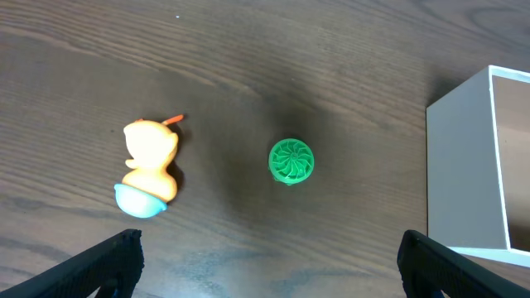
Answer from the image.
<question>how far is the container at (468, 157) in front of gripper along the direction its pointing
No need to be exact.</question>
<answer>Roughly 18 centimetres ahead of the tips.</answer>
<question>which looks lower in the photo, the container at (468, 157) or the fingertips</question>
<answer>In the photo, the fingertips appear lower than the container at (468, 157).</answer>
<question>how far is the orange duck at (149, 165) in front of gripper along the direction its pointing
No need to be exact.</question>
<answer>Roughly 17 centimetres ahead of the tips.</answer>
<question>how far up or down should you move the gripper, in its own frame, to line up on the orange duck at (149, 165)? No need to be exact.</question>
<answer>You'd move 6 centimetres down.</answer>
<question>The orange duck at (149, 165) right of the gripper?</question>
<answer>no</answer>
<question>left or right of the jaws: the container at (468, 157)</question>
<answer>Pretty sure it's right.</answer>
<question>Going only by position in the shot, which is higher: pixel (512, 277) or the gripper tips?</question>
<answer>In the shot, the gripper tips appear higher than pixel (512, 277).</answer>
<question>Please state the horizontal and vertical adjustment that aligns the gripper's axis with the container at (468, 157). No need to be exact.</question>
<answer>Move the gripper 21 centimetres right and 6 centimetres down.</answer>
